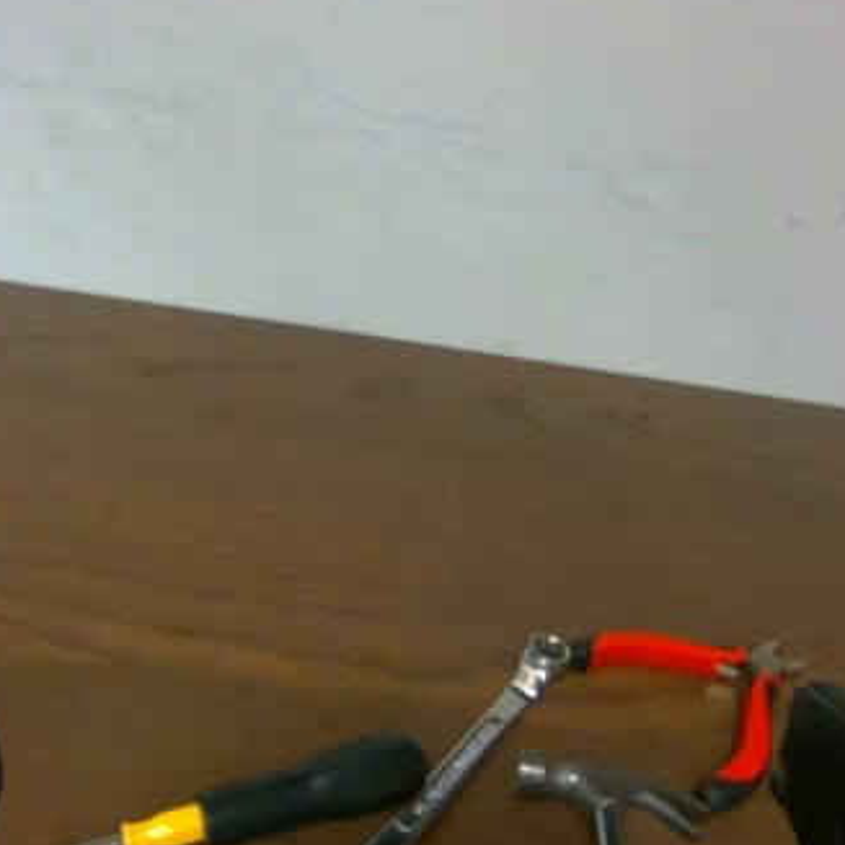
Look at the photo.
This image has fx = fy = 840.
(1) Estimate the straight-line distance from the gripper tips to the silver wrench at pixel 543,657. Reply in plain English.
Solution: It's 10.5 inches.
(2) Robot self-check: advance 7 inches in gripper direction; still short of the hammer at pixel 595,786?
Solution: No
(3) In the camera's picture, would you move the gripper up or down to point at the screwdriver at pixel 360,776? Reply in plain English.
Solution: The gripper should go down.
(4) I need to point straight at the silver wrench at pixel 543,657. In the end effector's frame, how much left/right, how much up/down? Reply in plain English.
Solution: Move the gripper 2.7 inches right and 6.0 inches down.
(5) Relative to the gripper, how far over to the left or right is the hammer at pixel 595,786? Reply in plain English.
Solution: From here, 3.0 inches right.
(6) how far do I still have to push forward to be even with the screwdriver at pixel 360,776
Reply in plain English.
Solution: That'd be 5.2 inches.
